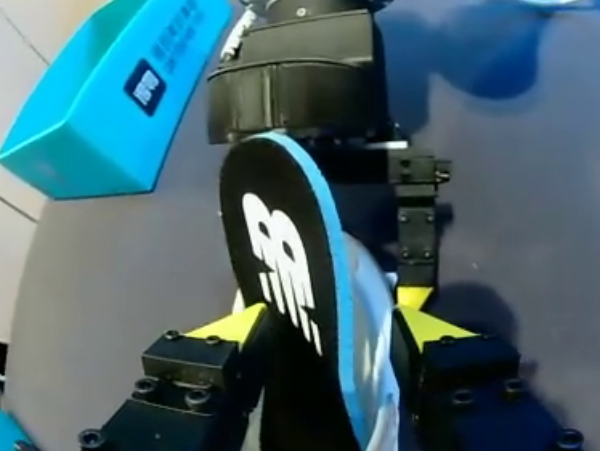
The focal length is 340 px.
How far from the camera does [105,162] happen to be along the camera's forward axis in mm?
324

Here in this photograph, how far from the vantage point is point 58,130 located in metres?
0.27

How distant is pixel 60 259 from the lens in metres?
0.41

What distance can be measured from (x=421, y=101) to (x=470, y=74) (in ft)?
0.20

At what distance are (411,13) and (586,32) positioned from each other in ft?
0.73

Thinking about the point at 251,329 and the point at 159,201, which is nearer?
the point at 251,329

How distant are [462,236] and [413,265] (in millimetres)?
76

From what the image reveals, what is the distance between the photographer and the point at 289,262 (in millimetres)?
114

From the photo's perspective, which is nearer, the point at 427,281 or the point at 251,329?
the point at 251,329

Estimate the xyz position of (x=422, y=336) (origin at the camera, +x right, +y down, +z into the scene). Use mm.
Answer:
(35, 34, 92)

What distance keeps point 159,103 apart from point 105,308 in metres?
0.25

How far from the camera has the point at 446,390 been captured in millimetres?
72

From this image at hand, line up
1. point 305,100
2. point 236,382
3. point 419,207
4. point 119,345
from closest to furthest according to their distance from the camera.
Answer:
point 236,382, point 305,100, point 419,207, point 119,345

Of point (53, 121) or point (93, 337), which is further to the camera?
point (53, 121)

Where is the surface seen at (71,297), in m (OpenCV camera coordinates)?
(-0.302, 0.106, 0.369)

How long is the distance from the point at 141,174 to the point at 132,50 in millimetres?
147

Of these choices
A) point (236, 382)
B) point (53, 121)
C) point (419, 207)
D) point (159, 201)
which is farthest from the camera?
point (53, 121)

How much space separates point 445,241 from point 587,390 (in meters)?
0.16

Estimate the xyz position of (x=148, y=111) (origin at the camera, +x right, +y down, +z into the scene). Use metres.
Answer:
(-0.184, -0.129, 0.360)

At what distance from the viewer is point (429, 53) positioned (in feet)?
0.99

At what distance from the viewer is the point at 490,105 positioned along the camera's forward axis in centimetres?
25.2

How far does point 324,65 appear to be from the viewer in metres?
0.11

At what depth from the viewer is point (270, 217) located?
0.11 m
